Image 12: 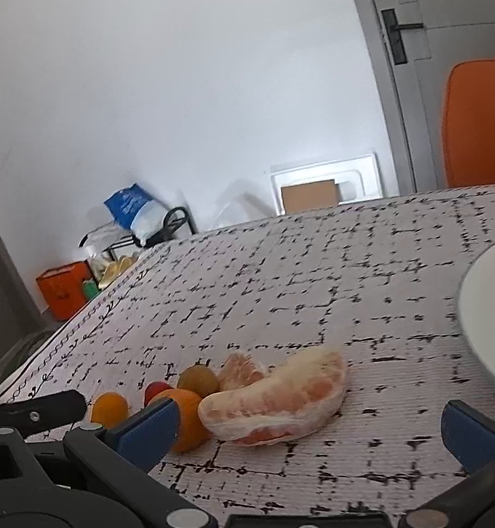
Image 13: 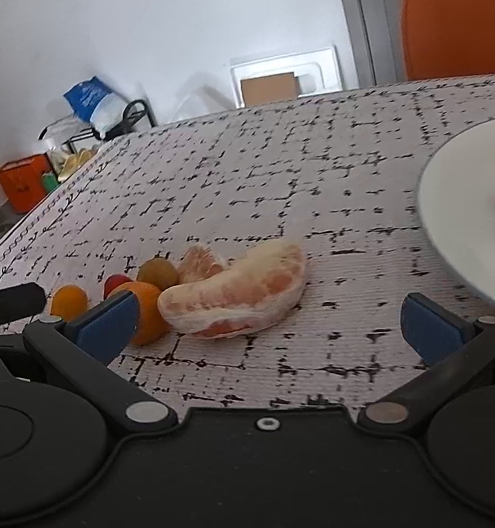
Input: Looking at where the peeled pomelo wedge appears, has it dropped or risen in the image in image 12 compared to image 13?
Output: Dropped.
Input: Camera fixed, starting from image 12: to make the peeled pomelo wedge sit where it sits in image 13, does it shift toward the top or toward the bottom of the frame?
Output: Toward the top.
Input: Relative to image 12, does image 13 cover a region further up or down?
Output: Down.
